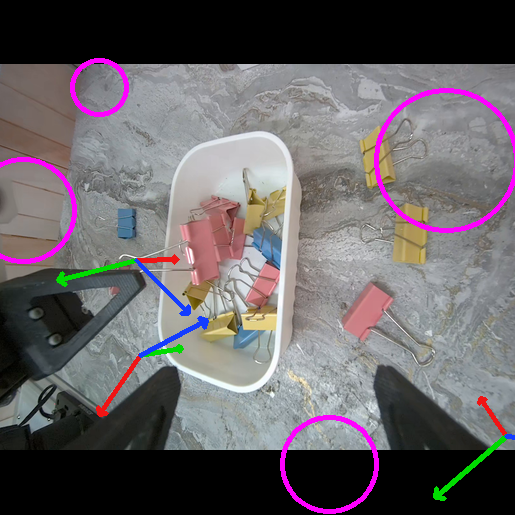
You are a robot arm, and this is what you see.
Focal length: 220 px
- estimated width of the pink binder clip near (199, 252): 2.5 cm
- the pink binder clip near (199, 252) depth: 18.8 cm
